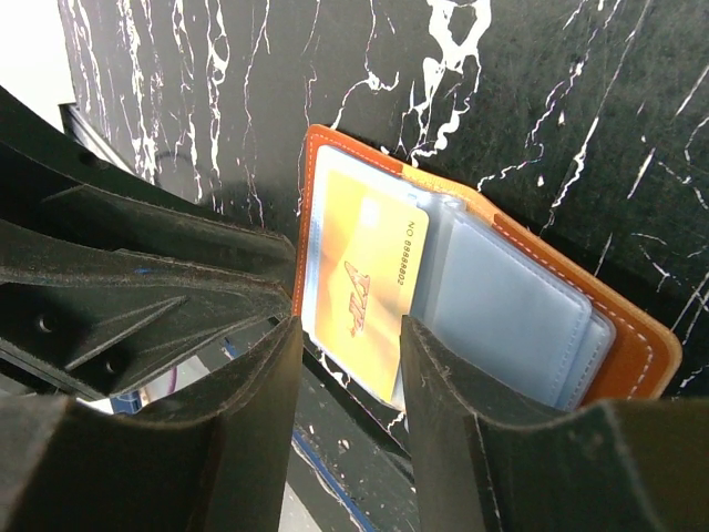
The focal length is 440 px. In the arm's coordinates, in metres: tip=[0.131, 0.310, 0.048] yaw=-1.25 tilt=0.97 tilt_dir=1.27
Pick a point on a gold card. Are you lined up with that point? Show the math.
Gold card: pixel (360, 277)
Spot straight below the gripper: (395, 310)
Error right in the picture: about -0.020 m
Error up in the picture: about 0.007 m
Picture right, in the arm's axes = (cos(yaw), sin(yaw)) = (cos(-1.25), sin(-1.25)) = (0.315, -0.949)
Picture up, in the arm's axes = (-sin(yaw), cos(yaw)) = (0.949, 0.315)
Move = error right * picture right + error up * picture up = -0.020 * (0.315, -0.949) + 0.007 * (0.949, 0.315) = (0.000, 0.021) m
Goal = tip + move = (0.131, 0.310) + (0.000, 0.021) = (0.131, 0.331) m
Length of the move = sqrt(0.000^2 + 0.021^2) = 0.021 m
Lined up (within 0.02 m)? 0.021 >= 0.02, so no
